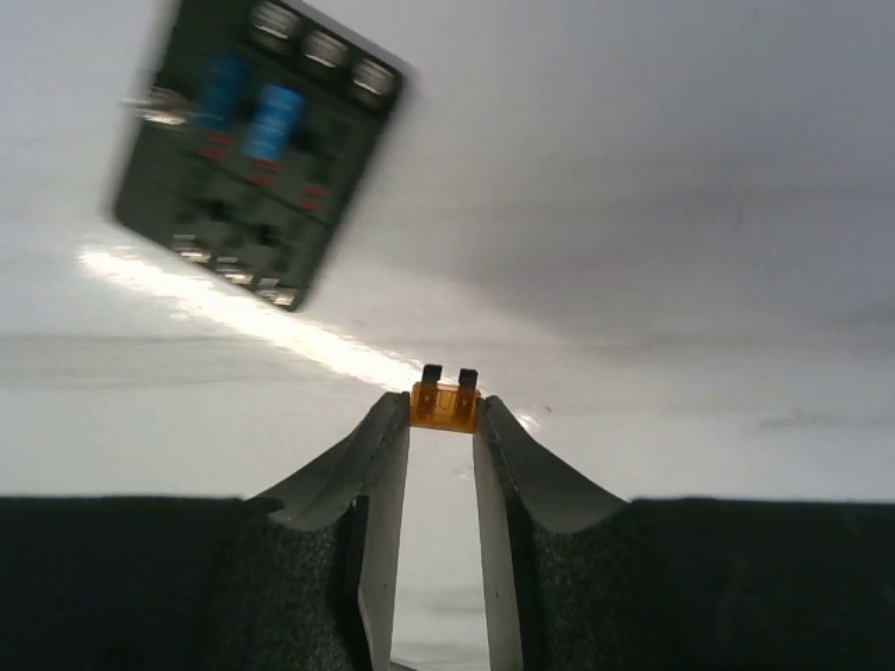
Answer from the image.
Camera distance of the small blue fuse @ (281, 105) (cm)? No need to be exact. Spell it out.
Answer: fourteen centimetres
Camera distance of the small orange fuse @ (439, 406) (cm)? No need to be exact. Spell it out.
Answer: fifteen centimetres
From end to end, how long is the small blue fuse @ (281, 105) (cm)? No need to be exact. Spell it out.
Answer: two centimetres
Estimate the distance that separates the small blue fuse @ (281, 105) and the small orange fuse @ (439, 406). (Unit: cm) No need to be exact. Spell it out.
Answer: nine centimetres
